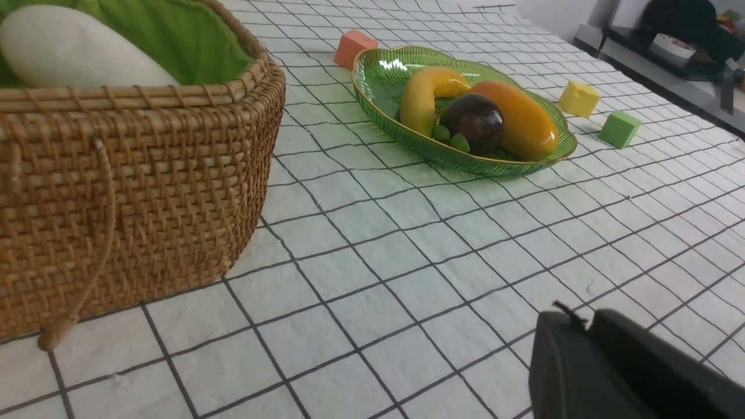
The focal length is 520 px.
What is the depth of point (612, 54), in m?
1.201
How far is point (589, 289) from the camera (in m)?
0.422
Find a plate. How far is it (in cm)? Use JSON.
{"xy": [384, 68], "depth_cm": 60.5}
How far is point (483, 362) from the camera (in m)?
0.330
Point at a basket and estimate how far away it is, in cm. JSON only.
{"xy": [135, 162], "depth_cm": 23.5}
